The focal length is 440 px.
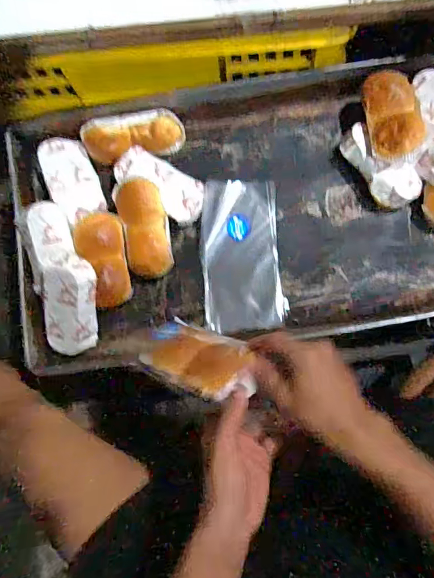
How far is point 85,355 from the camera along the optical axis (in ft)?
2.101

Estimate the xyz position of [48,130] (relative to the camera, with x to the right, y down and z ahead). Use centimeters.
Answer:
(-25.0, -23.6, 65.7)

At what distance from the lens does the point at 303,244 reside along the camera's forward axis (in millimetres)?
659

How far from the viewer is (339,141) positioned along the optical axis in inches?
26.15

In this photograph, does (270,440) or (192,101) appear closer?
(270,440)

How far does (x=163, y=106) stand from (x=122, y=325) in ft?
1.095

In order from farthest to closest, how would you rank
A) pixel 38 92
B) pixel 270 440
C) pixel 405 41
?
pixel 38 92 → pixel 405 41 → pixel 270 440

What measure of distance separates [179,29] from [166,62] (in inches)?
2.06

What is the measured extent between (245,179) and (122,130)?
0.193 metres

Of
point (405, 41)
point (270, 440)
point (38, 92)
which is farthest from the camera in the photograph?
point (38, 92)

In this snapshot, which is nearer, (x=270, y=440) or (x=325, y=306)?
(x=270, y=440)

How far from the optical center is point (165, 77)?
0.638 meters

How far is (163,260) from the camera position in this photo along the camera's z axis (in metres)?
0.630

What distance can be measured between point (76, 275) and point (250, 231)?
0.255m

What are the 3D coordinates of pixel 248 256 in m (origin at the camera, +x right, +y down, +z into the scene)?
(0.048, -0.050, 0.664)

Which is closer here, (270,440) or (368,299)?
(270,440)

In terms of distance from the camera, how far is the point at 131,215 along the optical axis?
605mm

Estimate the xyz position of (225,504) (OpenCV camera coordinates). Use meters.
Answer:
(0.007, 0.172, 0.366)

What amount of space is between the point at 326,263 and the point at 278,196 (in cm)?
12.9

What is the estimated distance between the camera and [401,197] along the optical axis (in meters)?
0.621

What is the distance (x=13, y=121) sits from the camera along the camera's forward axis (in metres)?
0.619

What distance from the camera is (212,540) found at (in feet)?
1.163

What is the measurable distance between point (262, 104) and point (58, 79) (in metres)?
0.305
